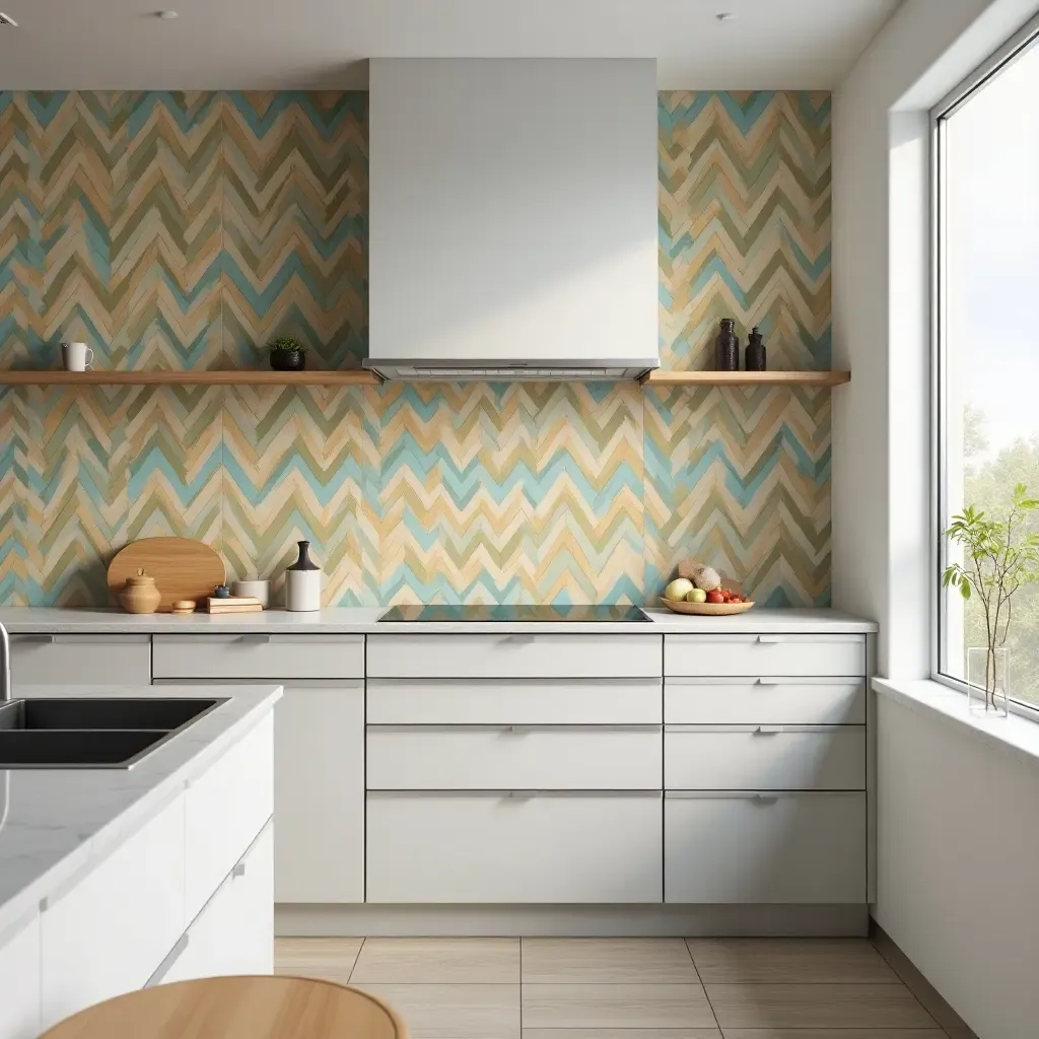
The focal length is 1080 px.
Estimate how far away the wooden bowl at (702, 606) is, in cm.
343.2
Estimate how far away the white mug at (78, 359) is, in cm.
360.0
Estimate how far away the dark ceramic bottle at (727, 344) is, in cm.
365.0
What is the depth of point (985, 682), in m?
2.54
